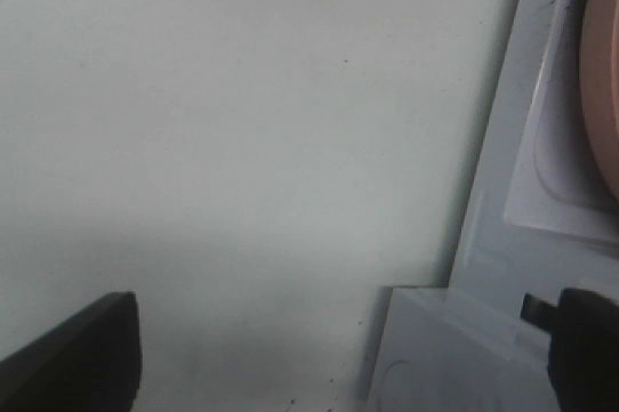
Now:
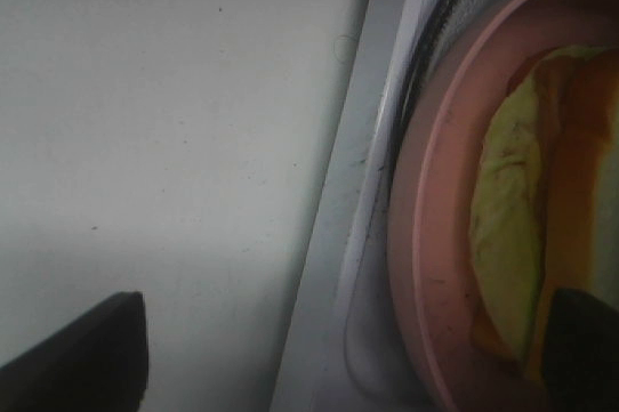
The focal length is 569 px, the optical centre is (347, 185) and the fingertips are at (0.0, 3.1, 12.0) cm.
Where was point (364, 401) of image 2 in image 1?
[545, 194]
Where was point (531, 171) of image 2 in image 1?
out of view
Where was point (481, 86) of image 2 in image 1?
out of view
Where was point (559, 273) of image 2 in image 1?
out of view
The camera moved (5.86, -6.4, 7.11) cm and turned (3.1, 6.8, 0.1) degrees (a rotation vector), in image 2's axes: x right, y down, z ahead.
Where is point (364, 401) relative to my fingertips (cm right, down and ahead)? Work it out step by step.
Match in image 1: (545, 194)
Lens distortion: small
Without the rotation = (545, 194) rotated by (-3.1, -6.8, -0.1) degrees = (472, 224)
Disparity in y = 224 - 401 = -177 px
Pixels from centre = 224 - 185 = 39 px
Depth = (focal length · move down - pixels from centre · move ahead) / disparity = (569 · (-6.4) - 39 · 7.11) / (-177) = (-3641.6 - 277.29) / (-177) = -3918.89 / (-177) = 22.1 cm
Right of the camera = (x - centre x) · depth / focal length = (364 - 347) · 22.1 / 569 = 0.7 cm
Down from the camera = (y - centre y) · depth / focal length = (401 - 185) · 22.1 / 569 = 8.4 cm
From the fingertips = (right, down, depth) - fingertips = (0.7, 8.4, 22.1) - (0.0, 3.1, 12.0) = (0.7, 5.3, 10.1) cm
Is that point where the fingertips would close? no
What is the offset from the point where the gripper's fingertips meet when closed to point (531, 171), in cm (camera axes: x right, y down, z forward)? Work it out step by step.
Match in image 1: out of view, so can't triangulate
Depth by eye ≈ 21.7 cm
Right of the camera = (x - centre x) · depth / focal length = (531 - 347) · 21.7 / 569 = 7.0 cm
Down from the camera = (y - centre y) · depth / focal length = (171 - 185) · 21.7 / 569 = -0.5 cm
From the fingertips = (right, down, depth) - fingertips = (7.0, -0.5, 21.7) - (0.0, 3.1, 12.0) = (7.0, -3.6, 9.7) cm
Is that point where the fingertips would close? no
